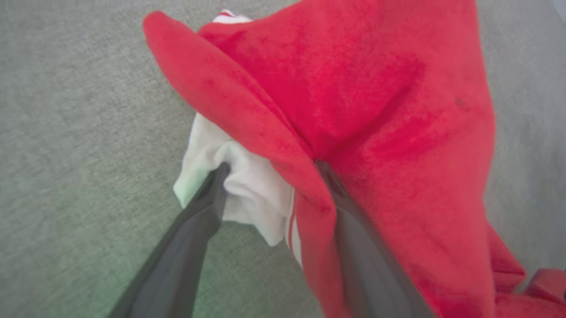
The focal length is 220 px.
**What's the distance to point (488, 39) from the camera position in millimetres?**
170 mm

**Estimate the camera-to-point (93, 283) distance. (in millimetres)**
77 mm

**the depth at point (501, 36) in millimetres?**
178 mm

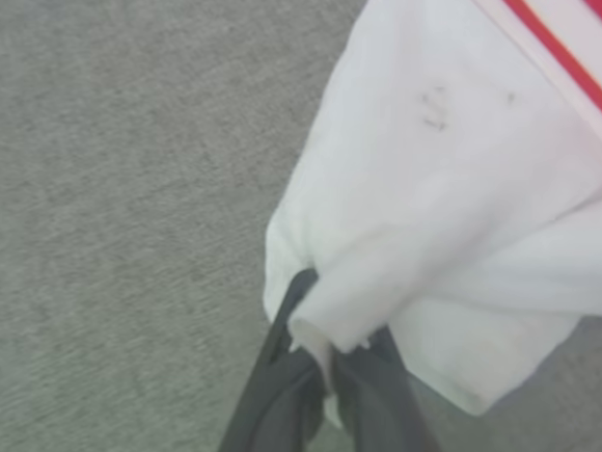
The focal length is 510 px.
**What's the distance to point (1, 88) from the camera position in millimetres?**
160 mm

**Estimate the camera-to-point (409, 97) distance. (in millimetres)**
114 mm

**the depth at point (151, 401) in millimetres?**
123 mm

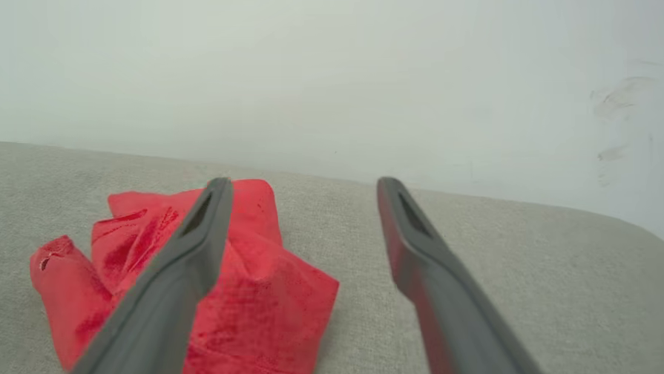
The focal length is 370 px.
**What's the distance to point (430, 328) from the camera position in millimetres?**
73 mm

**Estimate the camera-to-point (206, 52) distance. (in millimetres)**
588 mm

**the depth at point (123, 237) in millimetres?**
207 mm

